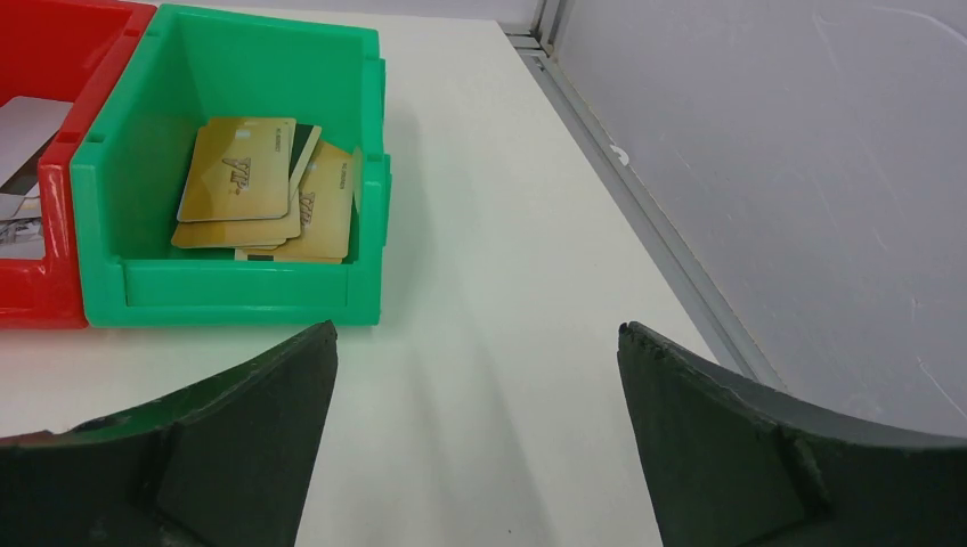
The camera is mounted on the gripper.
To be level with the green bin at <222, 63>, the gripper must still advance 0.20 meters.
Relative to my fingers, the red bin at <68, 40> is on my left.
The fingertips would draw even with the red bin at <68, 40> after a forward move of 0.19 meters.
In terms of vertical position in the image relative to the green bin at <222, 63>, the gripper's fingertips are further down.
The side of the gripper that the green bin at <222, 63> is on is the left.
